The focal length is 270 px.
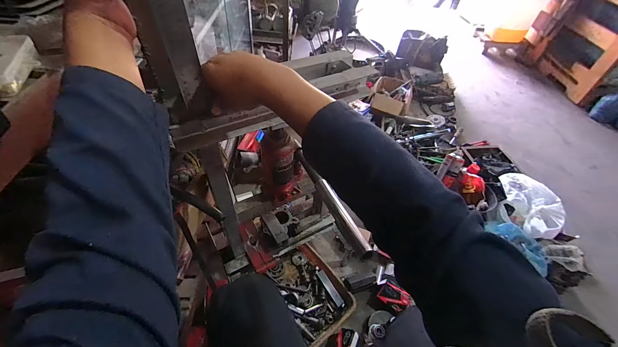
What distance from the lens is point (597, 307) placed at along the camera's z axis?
93.7 centimetres

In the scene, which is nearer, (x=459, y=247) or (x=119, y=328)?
(x=119, y=328)

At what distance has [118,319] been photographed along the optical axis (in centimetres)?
19.1

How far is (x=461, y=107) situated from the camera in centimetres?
195.8

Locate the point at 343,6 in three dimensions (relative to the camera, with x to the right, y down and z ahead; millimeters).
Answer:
(266, -1295, 2119)

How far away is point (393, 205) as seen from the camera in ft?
0.92

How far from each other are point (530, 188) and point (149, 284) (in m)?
1.30

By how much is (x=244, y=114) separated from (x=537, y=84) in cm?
263.0

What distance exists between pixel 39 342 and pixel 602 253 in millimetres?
1614

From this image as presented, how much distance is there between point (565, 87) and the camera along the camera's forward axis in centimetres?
209.3

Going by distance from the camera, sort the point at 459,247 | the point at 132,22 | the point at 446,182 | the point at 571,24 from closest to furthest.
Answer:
the point at 459,247
the point at 132,22
the point at 446,182
the point at 571,24

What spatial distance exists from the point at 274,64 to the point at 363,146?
15.7 cm

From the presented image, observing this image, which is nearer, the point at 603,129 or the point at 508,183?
the point at 508,183

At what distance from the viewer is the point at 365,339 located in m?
0.84

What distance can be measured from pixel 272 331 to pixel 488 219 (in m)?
0.91

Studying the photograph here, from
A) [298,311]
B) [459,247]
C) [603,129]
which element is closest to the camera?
[459,247]

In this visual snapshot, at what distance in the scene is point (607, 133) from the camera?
1.53 meters

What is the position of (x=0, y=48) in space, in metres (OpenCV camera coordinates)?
(-0.334, -0.136, 0.297)

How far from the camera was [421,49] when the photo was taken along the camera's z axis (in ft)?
6.75

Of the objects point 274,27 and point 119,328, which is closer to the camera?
point 119,328

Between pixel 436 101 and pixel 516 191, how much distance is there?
1.02m

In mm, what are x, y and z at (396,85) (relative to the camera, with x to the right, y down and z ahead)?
(588, -588, 1839)

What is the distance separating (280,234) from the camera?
2.635ft
